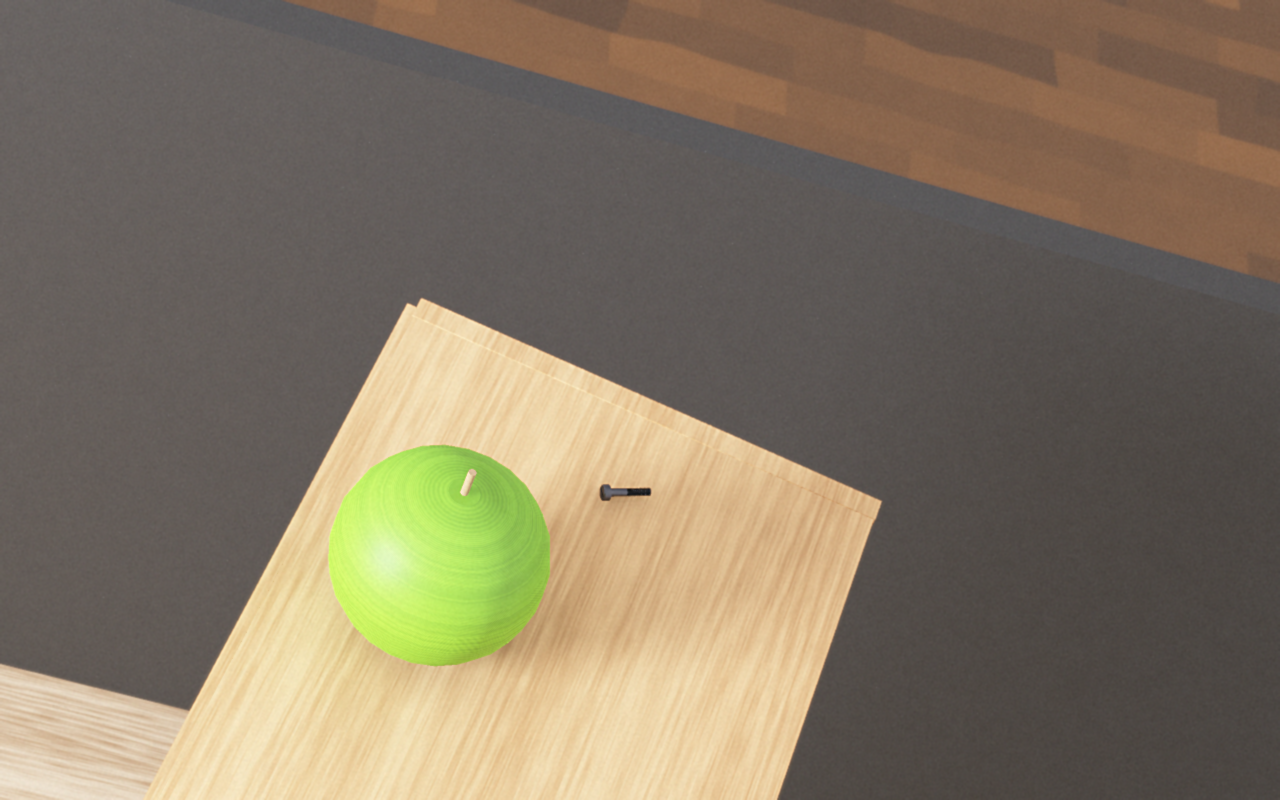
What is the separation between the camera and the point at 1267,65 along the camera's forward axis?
3.514 meters

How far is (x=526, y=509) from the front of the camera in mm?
962

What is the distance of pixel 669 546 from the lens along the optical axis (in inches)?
41.24

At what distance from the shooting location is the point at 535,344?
4.685ft

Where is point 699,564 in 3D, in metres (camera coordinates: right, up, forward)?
(0.020, -0.055, 1.046)

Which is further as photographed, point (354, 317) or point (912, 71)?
point (912, 71)

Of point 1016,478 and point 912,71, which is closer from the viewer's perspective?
point 1016,478

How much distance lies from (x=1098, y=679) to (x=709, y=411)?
27.0cm

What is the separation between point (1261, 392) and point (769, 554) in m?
0.426

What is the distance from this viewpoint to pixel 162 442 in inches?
59.18

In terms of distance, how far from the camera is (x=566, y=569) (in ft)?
3.373

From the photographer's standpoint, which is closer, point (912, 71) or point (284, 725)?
point (284, 725)

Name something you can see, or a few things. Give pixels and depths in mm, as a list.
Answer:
- bolt [621,492]: 1051 mm

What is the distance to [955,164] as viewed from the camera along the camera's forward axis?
10.664ft

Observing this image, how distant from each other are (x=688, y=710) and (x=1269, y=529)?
55.0cm

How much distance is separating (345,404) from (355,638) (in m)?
0.493

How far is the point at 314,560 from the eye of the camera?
1001 millimetres

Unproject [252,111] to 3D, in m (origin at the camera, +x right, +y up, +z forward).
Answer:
(-0.167, 0.124, 1.337)
